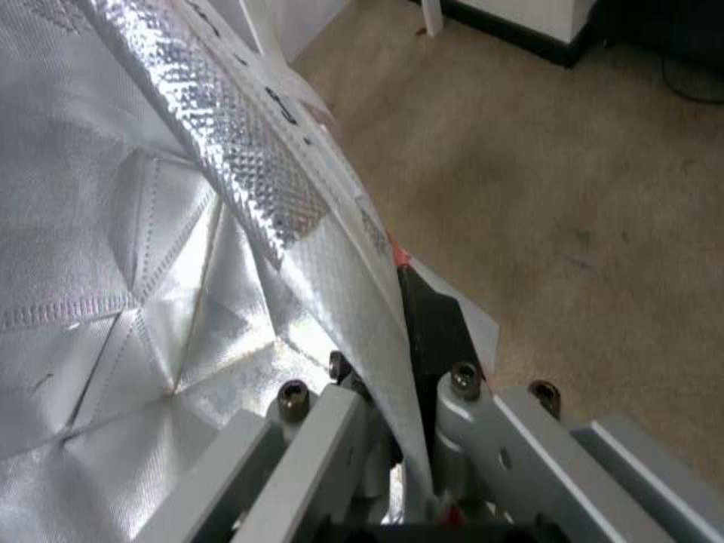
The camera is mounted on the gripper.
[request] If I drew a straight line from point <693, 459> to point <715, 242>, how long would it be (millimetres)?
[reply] 326 mm.
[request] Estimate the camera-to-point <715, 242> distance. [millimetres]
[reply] 680 mm.
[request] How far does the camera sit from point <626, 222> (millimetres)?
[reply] 748 mm.
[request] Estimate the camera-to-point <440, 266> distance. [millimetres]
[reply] 838 mm.
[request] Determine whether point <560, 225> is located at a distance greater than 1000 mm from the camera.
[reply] No.
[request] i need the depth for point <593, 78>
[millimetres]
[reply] 916 mm.
